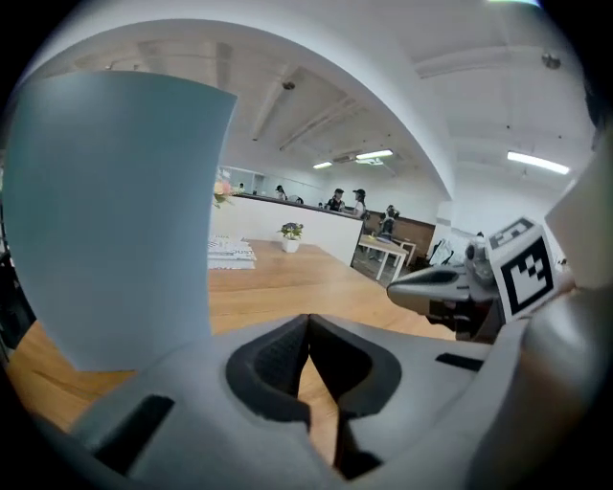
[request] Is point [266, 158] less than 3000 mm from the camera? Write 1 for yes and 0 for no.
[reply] 0
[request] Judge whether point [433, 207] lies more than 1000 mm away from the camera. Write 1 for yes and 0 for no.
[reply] 1
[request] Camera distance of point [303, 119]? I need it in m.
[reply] 3.381 m
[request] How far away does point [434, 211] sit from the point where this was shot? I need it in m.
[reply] 3.229 m
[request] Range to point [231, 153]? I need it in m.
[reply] 4.507 m
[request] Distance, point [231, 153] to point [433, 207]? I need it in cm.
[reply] 690.2 cm
